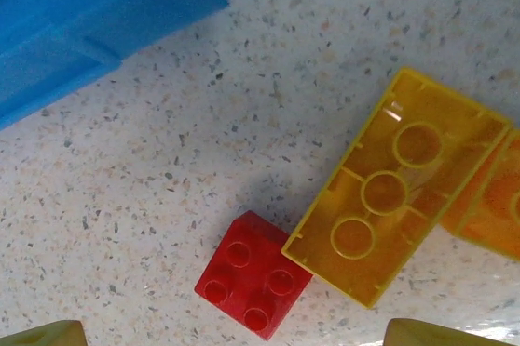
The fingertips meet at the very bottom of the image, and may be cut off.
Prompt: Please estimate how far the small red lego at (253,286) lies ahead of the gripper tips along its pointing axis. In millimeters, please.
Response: Around 29 mm

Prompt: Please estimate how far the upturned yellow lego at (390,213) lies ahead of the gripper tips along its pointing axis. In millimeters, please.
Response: Around 24 mm

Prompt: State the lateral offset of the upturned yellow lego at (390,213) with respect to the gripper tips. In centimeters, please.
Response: 4.5 cm right

